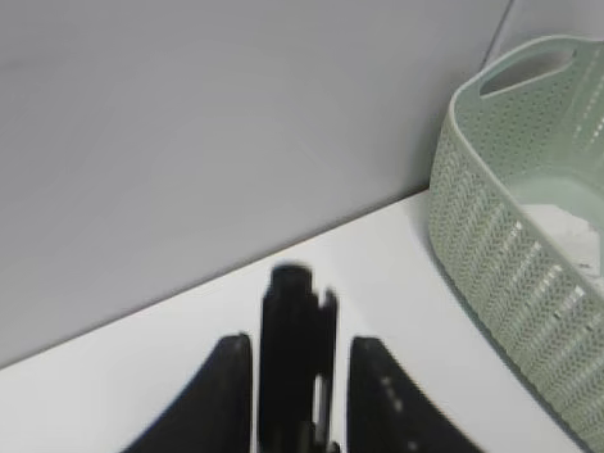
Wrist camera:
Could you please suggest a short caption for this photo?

Gripper near a green basket

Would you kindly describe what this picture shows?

A dark, blurry object stands between black gripper fingers over a white surface, with a pale green basket to the right and a grey wall behind.

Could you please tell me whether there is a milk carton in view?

No, there is no milk carton in view.

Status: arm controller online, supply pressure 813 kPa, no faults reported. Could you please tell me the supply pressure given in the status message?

813 kPa

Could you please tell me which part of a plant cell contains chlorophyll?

The chloroplast

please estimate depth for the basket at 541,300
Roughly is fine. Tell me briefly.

Roughly 25 cm.

